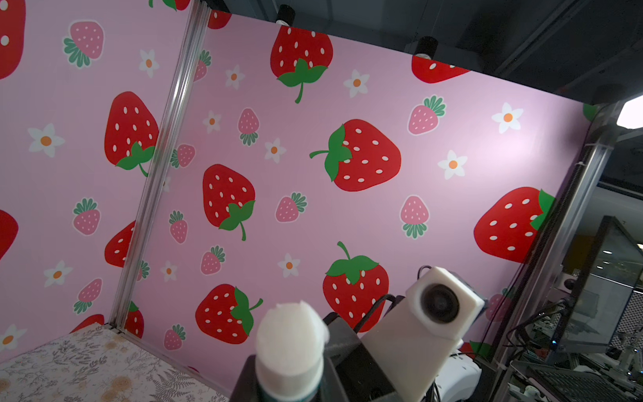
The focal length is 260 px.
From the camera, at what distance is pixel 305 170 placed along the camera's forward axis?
0.704 metres

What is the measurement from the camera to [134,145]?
0.688 metres

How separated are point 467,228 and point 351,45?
1.669ft

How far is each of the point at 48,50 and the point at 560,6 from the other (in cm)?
281.0

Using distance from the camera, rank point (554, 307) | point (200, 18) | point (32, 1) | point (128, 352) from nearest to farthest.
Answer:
point (32, 1) → point (554, 307) → point (128, 352) → point (200, 18)

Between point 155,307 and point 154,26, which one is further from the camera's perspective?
point 155,307

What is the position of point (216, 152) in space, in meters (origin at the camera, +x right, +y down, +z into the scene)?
(-0.306, -0.131, 0.741)

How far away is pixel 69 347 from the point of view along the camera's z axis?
0.598 metres

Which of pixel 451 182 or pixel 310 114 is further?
pixel 310 114

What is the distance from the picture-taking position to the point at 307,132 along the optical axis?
0.705 metres

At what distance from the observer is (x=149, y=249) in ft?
2.514

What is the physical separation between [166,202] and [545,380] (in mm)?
996

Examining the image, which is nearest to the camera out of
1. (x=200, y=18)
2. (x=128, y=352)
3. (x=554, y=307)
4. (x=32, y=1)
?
(x=32, y=1)

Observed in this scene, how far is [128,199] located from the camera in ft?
2.335

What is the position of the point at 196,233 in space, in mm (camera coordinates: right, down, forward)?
(-375, 90, 745)

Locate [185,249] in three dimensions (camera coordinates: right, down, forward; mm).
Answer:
(-413, 136, 749)

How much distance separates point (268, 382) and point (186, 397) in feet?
2.475

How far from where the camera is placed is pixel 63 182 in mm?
542

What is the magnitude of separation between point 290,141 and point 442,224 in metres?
0.429

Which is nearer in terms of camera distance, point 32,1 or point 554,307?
point 32,1

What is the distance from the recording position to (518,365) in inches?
22.80

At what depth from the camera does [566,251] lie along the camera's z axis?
60.4cm

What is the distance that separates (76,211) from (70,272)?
15.4 cm
